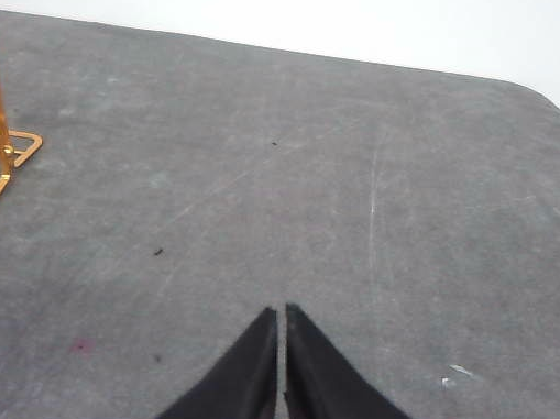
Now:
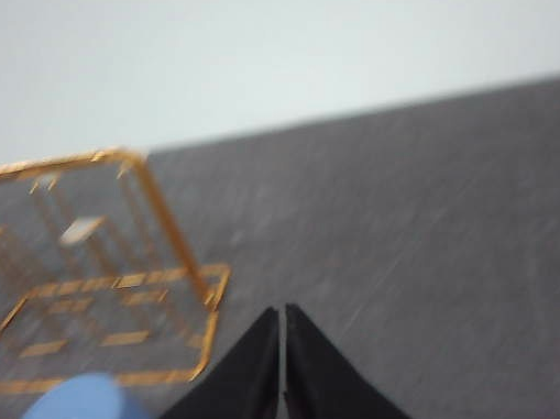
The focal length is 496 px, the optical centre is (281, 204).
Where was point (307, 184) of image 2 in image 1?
[167, 86]
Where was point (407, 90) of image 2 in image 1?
[295, 38]
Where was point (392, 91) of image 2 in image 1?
[280, 33]
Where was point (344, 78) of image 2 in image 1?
[236, 1]
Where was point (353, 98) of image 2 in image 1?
[240, 27]
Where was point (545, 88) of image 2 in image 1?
[417, 76]
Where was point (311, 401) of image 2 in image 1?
on the gripper
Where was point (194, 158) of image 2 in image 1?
[39, 30]
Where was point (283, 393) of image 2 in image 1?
on the gripper
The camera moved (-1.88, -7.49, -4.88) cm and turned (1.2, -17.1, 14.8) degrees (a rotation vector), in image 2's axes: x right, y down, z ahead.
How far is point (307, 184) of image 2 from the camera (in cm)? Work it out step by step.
Same point in image 1: (167, 86)
Lens distortion: small
With the camera's turn undone = (167, 86) rotated by (-1.2, 17.1, -14.8) degrees = (292, 113)
Shift in y = 113 - 184 = -71 px
Pixels from centre = 113 - 204 = -91 px
Depth = (focal length * move down - pixels from centre * move ahead) / shift = (496 * (-7.49) - (-91) * (-4.88)) / (-71) = (-3715.04 - 444.08) / (-71) = -4159.12 / (-71) = 58.6 cm
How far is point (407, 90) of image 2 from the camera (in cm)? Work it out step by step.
Same point in image 1: (295, 38)
Lens distortion: small
With the camera's turn undone = (295, 38) rotated by (-1.2, 17.1, -14.8) degrees = (402, 25)
Shift in y = 25 - 90 = -65 px
Pixels from centre = 25 - 204 = -179 px
Depth = (focal length * move down - pixels from centre * move ahead) / shift = (496 * (-7.49) - (-179) * (-4.88)) / (-65) = (-3715.04 - 873.52) / (-65) = -4588.56 / (-65) = 70.6 cm
